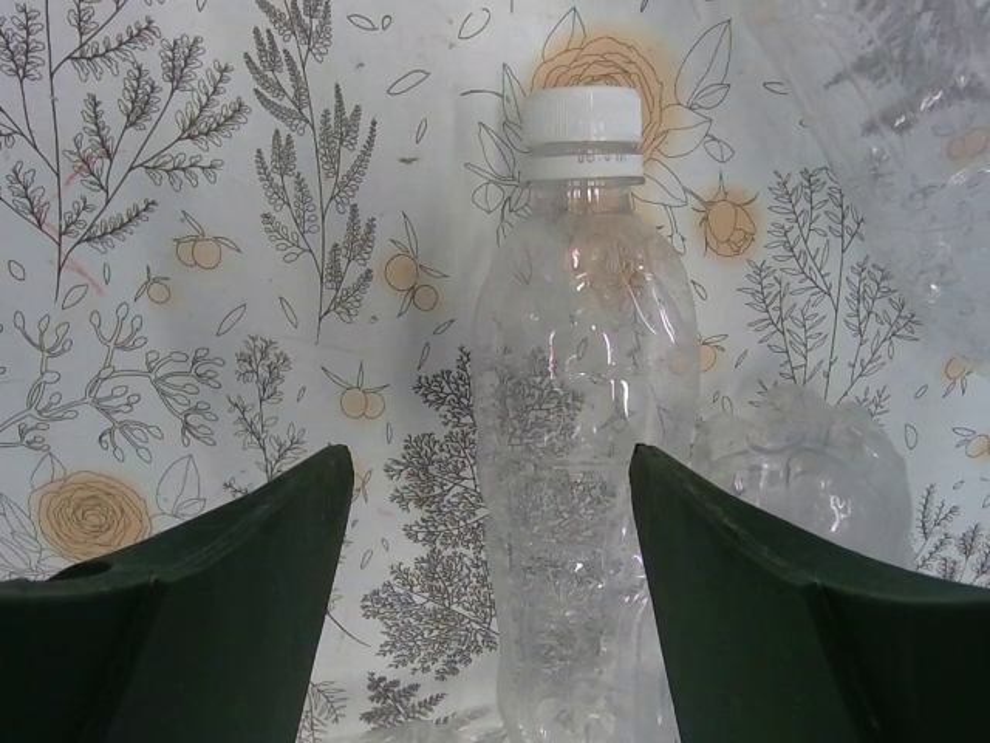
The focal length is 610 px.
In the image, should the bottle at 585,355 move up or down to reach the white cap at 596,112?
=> Up
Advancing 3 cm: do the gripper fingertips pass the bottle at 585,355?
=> No
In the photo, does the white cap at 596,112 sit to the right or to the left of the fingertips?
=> Right
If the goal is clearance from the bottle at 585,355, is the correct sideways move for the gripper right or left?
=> Left
